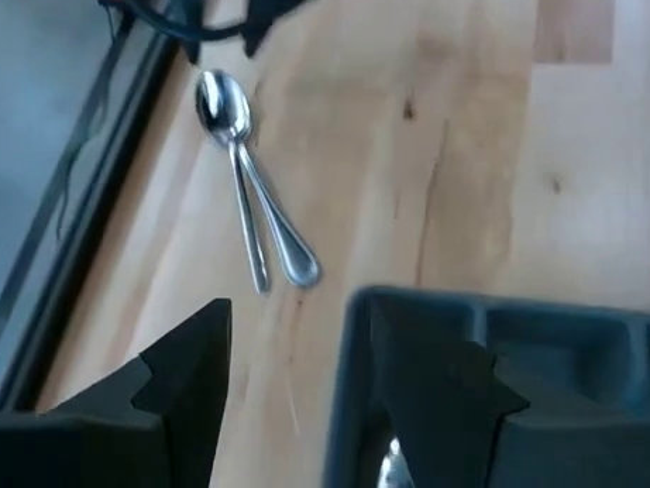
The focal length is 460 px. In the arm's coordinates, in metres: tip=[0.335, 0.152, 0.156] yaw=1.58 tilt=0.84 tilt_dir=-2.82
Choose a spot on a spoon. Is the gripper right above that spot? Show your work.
Spoon: pixel (222, 100)
Spot straight below the gripper: (383, 393)
Offset right in the picture ≈ -0.091 m
Offset up in the picture ≈ 0.206 m
Picture right, in the arm's axes = (cos(yaw), sin(yaw)) = (cos(1.58), sin(1.58)) = (-0.009, 1.000)
Picture up, in the arm's axes = (-sin(yaw), cos(yaw)) = (-1.000, -0.009)
Move = offset right * picture right + offset up * picture up = -0.091 * (-0.009, 1.000) + 0.206 * (-1.000, -0.009) = (-0.205, -0.093) m
Target = tip + move = (0.335, 0.152) + (-0.205, -0.093) = (0.130, 0.059) m
Length of the move = sqrt((-0.205)^2 + (-0.093)^2) = 0.225 m
Lined up (within 0.02 m)? 0.225 >= 0.02, so no
